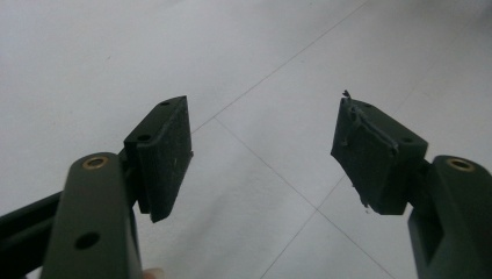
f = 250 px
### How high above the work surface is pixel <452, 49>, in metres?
Roughly 0.000 m.

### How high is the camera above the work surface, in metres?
Roughly 0.148 m.

